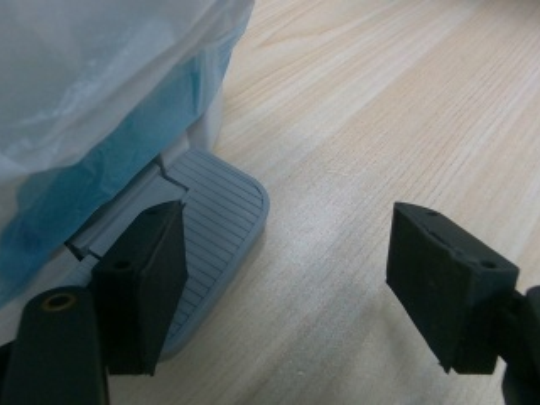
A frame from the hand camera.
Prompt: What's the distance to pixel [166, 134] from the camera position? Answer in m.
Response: 0.109 m

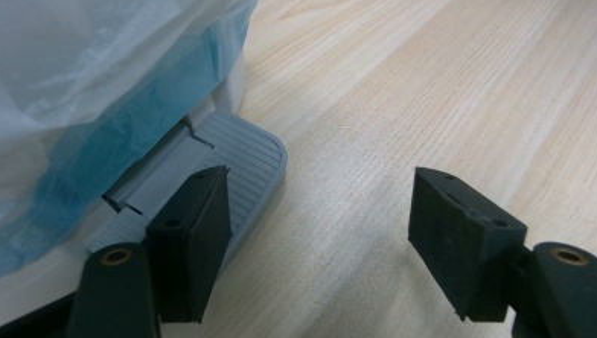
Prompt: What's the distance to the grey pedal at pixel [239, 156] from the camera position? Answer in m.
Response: 0.129 m

